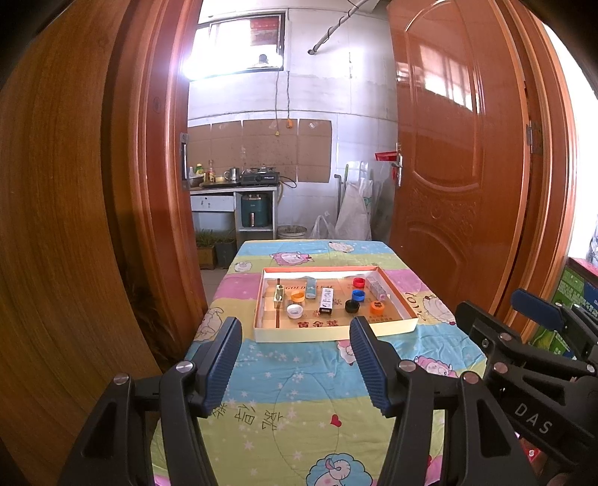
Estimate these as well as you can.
deeper object, point (310, 206) vs point (188, 228): Point (310, 206)
greater camera distance (point (383, 216), point (249, 146)): Point (249, 146)
greater camera distance (point (333, 182), point (447, 225)): Point (333, 182)
depth reading for point (264, 218): 1.95 m
distance from point (383, 216) to point (188, 228): 1.68 m
